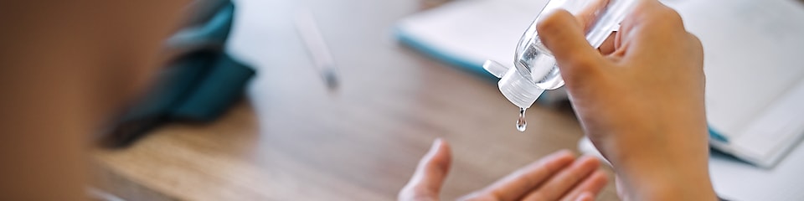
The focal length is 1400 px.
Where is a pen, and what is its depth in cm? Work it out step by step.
Location: (316, 47)
Opposite edges: (299, 10), (335, 87)
Size in pixels = √((335 - 299)² + (87 - 10)²) = 85 px
True size ≈ 11.5 cm
Distance from the camera = focal length × true size / size in pixels = 1400 × 11.5 / 85 = 189.4 cm
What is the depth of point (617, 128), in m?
1.24
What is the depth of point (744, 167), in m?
1.59
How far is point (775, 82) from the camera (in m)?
1.73
